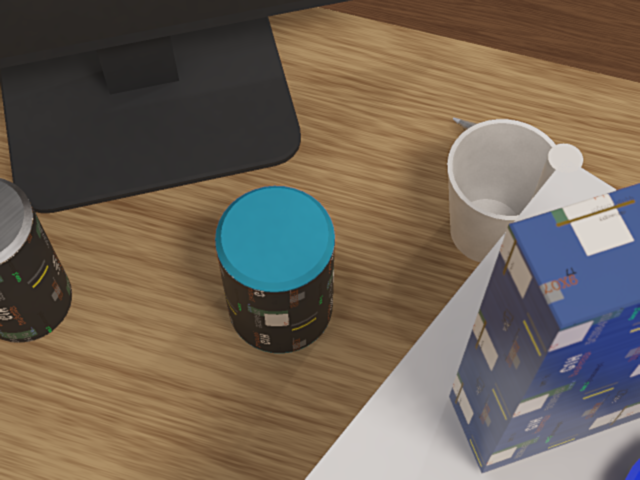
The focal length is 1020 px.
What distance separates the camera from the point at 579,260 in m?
0.309

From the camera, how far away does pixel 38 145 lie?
0.773 m

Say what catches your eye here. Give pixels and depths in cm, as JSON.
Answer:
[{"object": "can", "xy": [277, 267], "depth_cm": 61.4}]

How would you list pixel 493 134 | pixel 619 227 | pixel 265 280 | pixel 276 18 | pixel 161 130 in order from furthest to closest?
pixel 276 18, pixel 161 130, pixel 493 134, pixel 265 280, pixel 619 227

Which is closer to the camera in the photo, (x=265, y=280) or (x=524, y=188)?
(x=265, y=280)

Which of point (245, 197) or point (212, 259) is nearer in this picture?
point (245, 197)

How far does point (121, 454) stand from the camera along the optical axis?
2.206 ft

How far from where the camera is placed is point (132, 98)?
0.793 metres

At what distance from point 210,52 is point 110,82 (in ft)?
0.280

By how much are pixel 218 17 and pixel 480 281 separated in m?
0.339

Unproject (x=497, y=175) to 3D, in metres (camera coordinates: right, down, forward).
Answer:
(0.128, -0.047, 0.735)

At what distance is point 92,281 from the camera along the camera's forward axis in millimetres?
731

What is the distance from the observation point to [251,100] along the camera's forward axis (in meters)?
0.793

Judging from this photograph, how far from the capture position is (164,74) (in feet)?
2.592

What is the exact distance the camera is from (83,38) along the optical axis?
71.7 centimetres

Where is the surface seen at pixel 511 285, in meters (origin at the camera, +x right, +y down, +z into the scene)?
(0.062, 0.015, 0.331)

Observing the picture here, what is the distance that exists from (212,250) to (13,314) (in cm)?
15.1

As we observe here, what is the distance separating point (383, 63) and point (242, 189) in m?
0.161
